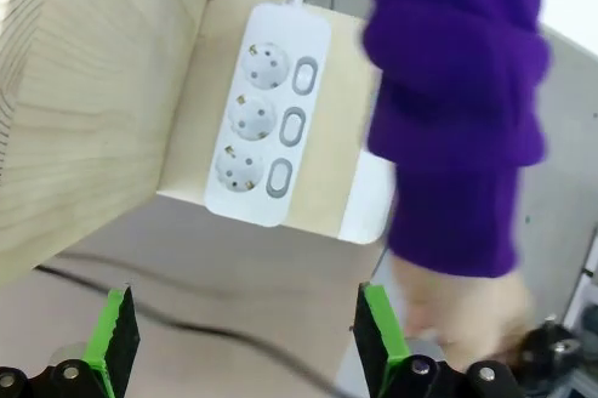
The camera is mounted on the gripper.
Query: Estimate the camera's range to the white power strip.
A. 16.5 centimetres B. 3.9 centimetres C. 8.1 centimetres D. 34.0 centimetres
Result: D.
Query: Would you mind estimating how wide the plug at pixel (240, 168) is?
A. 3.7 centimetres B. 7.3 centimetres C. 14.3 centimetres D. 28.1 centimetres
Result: A.
